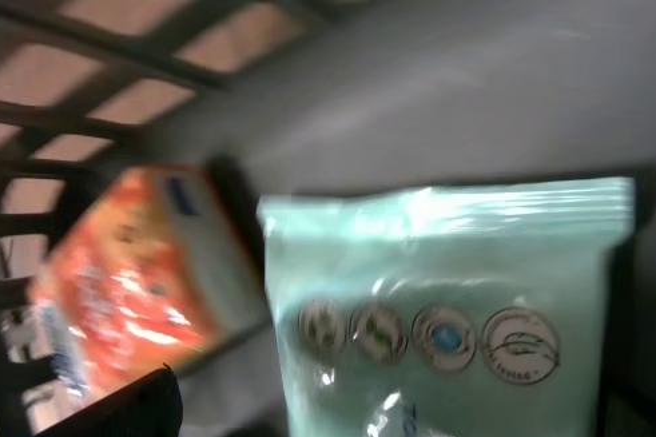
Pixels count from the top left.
- If you walked around to the far side and faced the camera, would the pale green pouch at [444, 321] be on your left or right relative to the orange pack at [136, 279]?
- left
- Which way would a fan aimed from the pale green pouch at [444, 321] at the orange pack at [136, 279] push the air, left or right as seen by the camera?
- left
